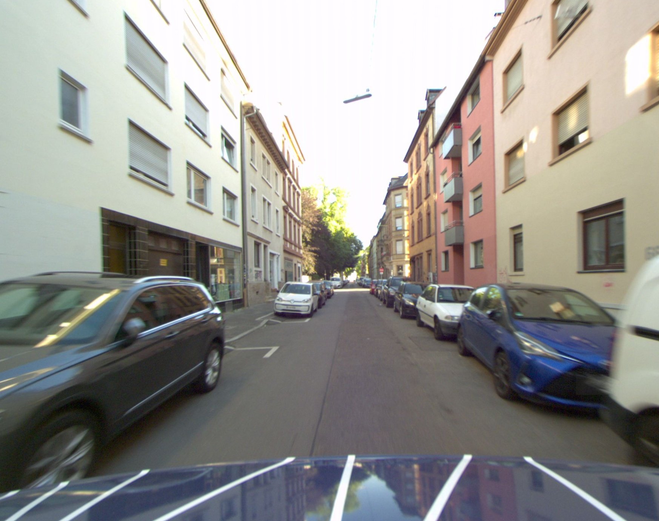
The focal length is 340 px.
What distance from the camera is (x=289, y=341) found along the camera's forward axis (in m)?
9.62

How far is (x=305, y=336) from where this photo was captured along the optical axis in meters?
10.2

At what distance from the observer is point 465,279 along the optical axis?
18.5 meters

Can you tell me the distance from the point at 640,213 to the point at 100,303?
31.5ft

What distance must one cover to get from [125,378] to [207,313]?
2.17 meters

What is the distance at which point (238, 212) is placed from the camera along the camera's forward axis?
17814mm

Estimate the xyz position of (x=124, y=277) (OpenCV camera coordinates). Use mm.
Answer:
(-5290, 468, 9295)

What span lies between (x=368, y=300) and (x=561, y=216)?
16.1 meters

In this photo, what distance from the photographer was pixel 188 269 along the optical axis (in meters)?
12.3

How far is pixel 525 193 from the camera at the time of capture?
1198 centimetres

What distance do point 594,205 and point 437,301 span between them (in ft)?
15.1

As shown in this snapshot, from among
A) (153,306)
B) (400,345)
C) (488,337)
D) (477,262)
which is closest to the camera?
(153,306)

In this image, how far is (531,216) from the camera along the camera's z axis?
11502mm

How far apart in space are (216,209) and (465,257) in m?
12.9

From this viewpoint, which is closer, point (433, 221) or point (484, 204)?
point (484, 204)

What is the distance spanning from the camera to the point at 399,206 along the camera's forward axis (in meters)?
55.7

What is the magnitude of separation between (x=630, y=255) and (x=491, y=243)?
7.81 meters

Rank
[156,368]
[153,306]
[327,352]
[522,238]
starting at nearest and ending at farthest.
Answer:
[156,368]
[153,306]
[327,352]
[522,238]

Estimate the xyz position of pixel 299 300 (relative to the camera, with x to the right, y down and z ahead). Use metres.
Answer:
(-1.25, 1.71, 14.57)

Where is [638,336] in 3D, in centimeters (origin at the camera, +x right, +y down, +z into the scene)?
(223, 54, 230)

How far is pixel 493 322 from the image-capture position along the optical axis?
4.73 metres

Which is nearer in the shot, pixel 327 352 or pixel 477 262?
pixel 327 352

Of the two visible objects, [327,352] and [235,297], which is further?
[235,297]
